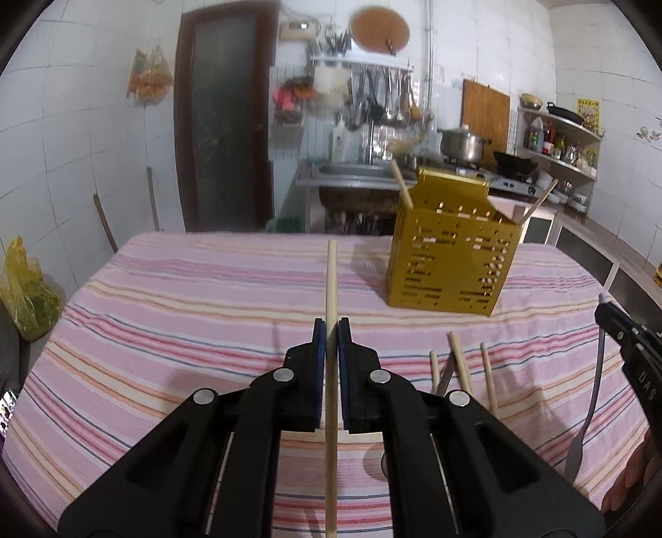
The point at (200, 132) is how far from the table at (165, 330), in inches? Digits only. 59.9
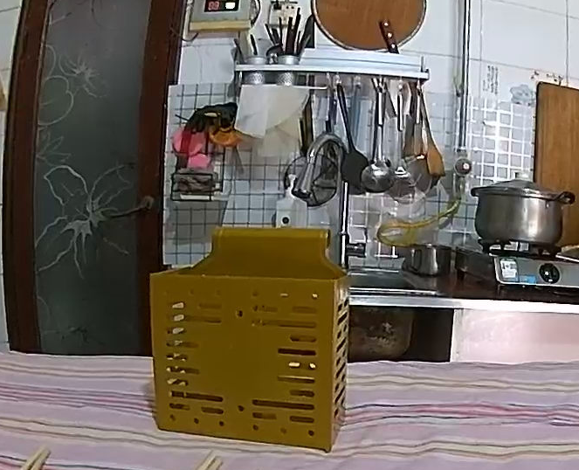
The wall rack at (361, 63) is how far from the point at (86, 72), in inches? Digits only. 37.3
